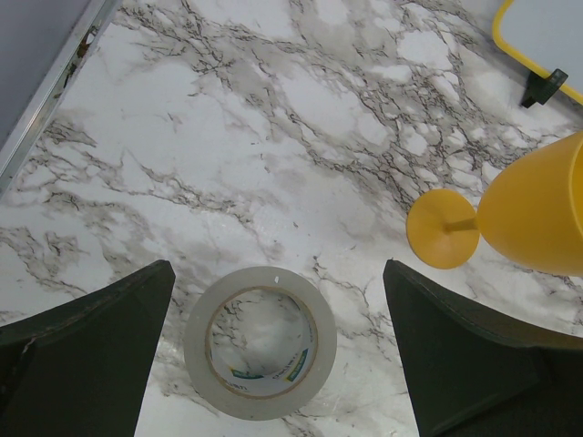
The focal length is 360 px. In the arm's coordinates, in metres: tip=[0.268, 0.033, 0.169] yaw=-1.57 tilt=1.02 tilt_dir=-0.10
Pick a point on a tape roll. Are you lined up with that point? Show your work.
Tape roll: pixel (258, 396)
Where the gripper would land, going straight down: (258, 270)
Gap right in the image ≈ 0.001 m
Gap up in the image ≈ -0.088 m
Image right, in the arm's axes = (cos(yaw), sin(yaw)) = (cos(-1.57), sin(-1.57)) = (0.001, -1.000)
Image up, in the arm's axes = (-sin(yaw), cos(yaw)) = (1.000, 0.001)
Move = gap right × image right + gap up × image up = 0.001 × (0.001, -1.000) + (-0.088) × (1.000, 0.001) = (-0.088, -0.001) m
Target = tip + move = (0.268, 0.033) + (-0.088, -0.001) = (0.180, 0.032) m
Length of the move = √((-0.088)² + (-0.001)²) = 0.088 m
Lined up (within 0.02 m)? 0.088 ≥ 0.02, so no
